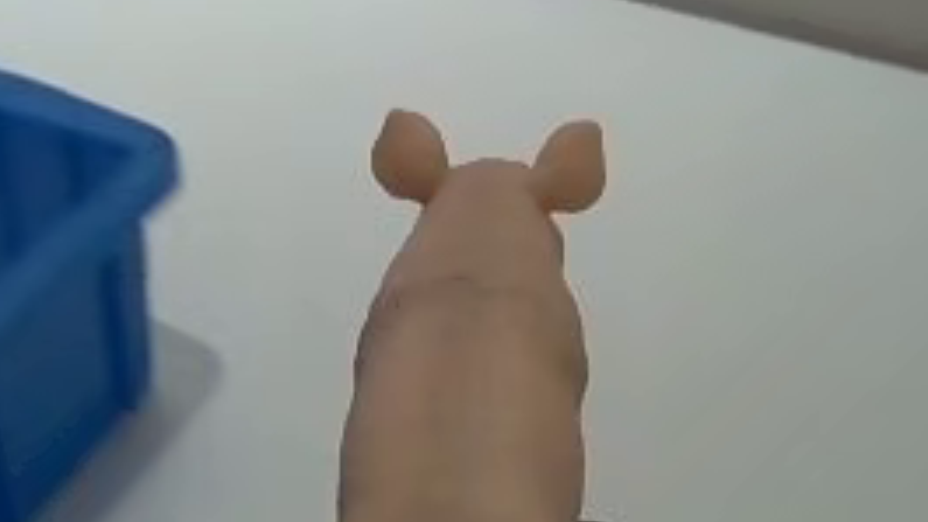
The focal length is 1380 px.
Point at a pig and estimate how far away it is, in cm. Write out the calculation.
Position in the image: (460, 436)
Edges: (340, 478), (581, 491)
Span in the image = √((581 - 340)² + (491 - 478)²) = 241 px
Actual span ≈ 2.8 cm
Distance from the camera = focal length × actual span / span in the image = 1380 × 2.8 / 241 = 16.0 cm
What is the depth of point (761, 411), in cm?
36.3
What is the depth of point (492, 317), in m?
0.169
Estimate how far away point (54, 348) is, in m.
0.305
